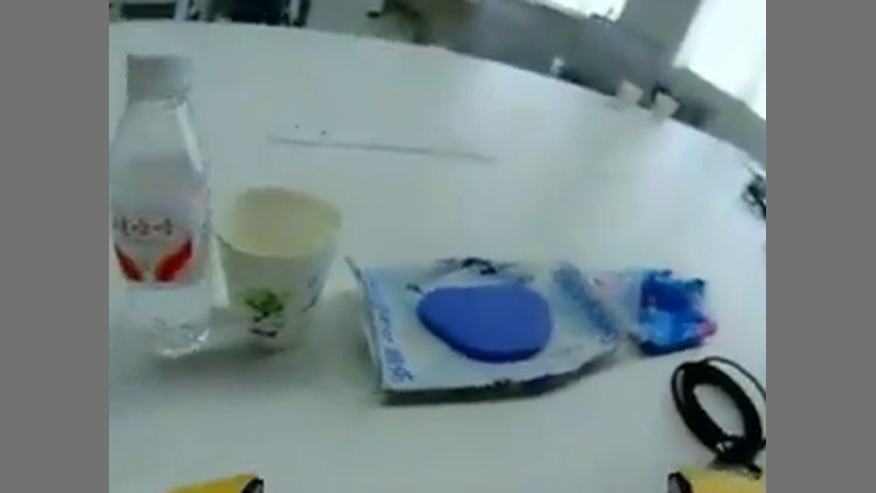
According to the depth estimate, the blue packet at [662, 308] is 42 cm from the camera.
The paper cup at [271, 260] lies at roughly 22 cm from the camera.
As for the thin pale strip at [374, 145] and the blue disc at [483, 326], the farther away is the thin pale strip.
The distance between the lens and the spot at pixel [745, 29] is 207 cm.
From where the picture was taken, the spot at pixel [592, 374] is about 34 cm away.
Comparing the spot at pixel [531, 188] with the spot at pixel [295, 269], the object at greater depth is the spot at pixel [531, 188].
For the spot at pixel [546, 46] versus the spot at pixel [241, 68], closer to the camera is the spot at pixel [241, 68].
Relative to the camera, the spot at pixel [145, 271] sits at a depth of 20 cm.
